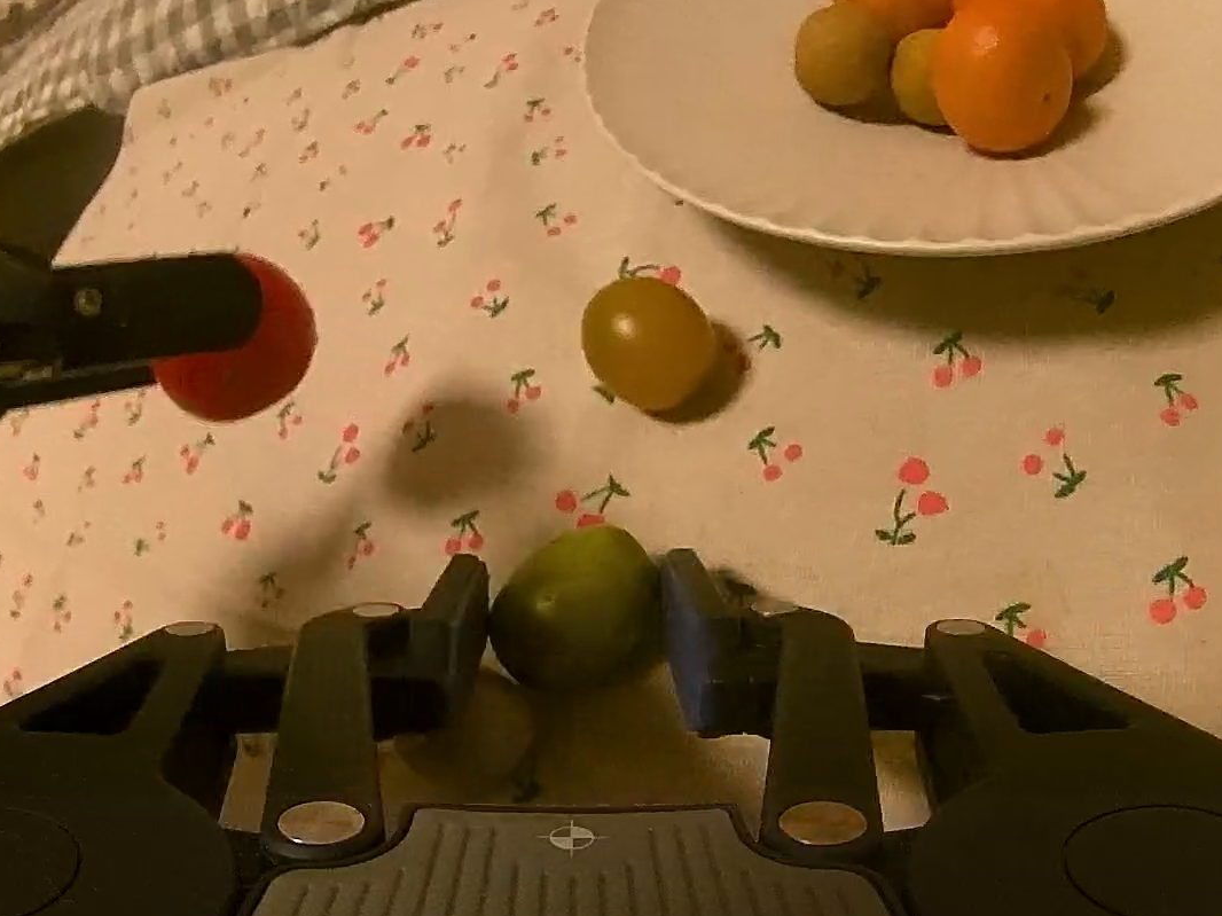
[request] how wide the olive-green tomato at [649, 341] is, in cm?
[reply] 3.3 centimetres.
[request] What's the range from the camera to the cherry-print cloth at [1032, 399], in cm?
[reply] 15.7 centimetres.
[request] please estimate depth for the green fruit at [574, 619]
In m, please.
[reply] 0.130 metres.
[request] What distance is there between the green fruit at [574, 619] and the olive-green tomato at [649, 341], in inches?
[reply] 2.9 inches.
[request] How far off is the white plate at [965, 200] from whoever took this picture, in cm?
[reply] 16.3 centimetres.
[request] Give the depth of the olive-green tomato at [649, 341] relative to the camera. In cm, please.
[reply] 18.5 centimetres.
